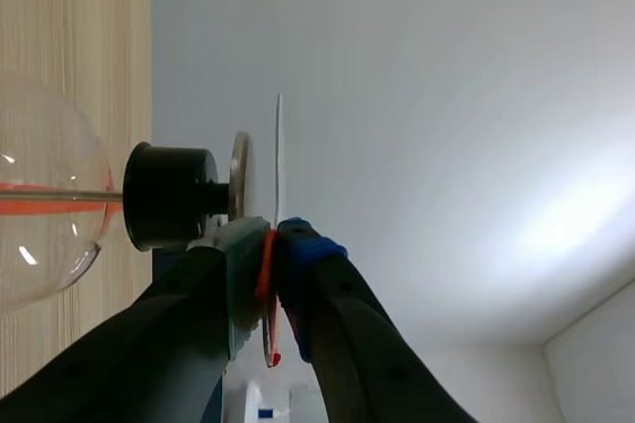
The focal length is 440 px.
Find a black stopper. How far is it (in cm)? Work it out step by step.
Pixel: (174, 192)
Endpoints: (123, 196), (228, 196)
Size in pixels = 228 - 123 = 105 px
Physical size ~ 3.4 cm
Distance = focal length * physical size / size in pixels = 440 * 3.4 / 105 = 14.2 cm
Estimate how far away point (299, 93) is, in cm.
118.9
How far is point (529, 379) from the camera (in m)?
2.70
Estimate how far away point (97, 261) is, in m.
0.39
